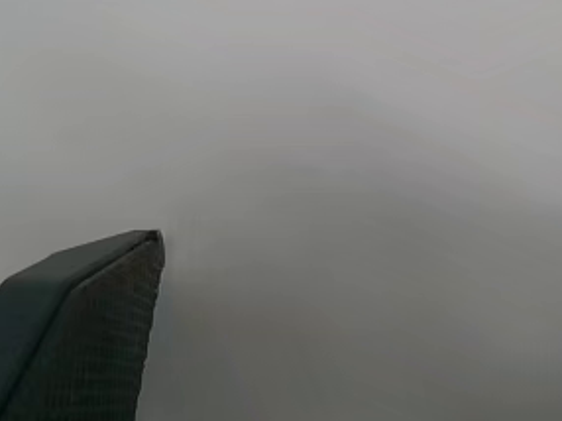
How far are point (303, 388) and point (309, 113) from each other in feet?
0.138

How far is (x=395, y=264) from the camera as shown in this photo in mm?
103

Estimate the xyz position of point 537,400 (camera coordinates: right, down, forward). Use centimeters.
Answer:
(3.1, 2.3, 9.2)

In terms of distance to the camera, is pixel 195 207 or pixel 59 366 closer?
pixel 59 366

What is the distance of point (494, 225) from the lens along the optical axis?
0.104m

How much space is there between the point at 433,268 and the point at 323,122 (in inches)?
1.12

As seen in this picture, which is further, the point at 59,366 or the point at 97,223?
the point at 97,223

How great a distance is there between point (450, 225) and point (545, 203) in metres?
0.014

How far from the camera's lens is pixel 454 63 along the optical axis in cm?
11.9

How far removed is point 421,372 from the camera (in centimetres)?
9.5

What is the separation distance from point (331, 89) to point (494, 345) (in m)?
0.046

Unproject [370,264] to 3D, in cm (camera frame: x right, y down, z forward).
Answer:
(1.2, 0.7, 10.3)

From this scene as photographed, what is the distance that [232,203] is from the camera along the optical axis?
0.110m

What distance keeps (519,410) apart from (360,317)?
2.2cm

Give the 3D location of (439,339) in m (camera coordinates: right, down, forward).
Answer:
(0.020, 0.016, 0.097)

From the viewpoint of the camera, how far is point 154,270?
0.101 m

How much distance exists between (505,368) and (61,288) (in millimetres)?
53

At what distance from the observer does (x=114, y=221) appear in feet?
0.365

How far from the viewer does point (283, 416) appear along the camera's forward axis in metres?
0.094

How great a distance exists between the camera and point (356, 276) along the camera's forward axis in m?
0.102
